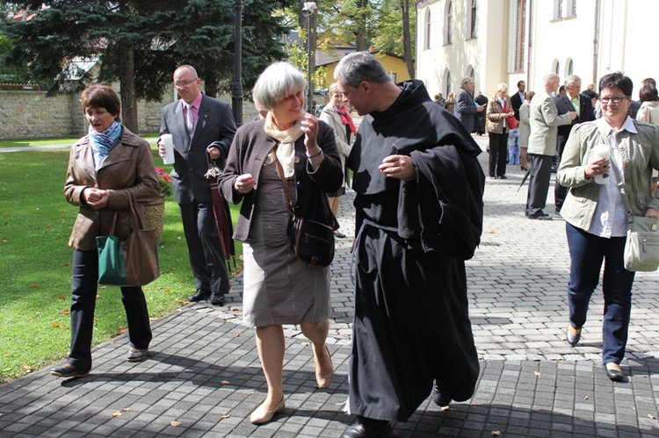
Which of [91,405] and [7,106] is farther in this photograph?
[7,106]

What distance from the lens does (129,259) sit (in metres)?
5.01

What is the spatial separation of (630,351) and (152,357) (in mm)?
3561

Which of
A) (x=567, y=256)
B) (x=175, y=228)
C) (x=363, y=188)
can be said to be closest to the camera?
(x=363, y=188)

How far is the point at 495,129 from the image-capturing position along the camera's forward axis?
16344mm

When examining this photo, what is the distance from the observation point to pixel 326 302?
177 inches

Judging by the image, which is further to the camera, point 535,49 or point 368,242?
point 535,49

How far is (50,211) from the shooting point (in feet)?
41.4

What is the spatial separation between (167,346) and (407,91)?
297 cm

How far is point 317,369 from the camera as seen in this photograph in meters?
4.84

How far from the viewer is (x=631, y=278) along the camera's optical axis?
16.7 feet

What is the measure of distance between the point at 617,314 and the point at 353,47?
75597mm

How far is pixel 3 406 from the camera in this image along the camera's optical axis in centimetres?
456

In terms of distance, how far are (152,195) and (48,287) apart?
3003 millimetres

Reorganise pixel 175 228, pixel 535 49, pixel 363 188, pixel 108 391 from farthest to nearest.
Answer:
pixel 535 49, pixel 175 228, pixel 108 391, pixel 363 188

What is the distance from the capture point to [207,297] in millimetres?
7137

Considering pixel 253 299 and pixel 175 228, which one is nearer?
pixel 253 299

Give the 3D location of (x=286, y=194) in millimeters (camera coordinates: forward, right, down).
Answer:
(4332, -253, -143)

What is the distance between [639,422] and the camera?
429 centimetres

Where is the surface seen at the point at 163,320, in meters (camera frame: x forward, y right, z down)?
(6.45, -1.43, 0.88)

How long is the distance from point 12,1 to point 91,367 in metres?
20.2

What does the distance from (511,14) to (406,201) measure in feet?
118

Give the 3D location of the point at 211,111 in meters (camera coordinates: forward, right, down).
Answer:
(6.82, -1.08, -0.98)
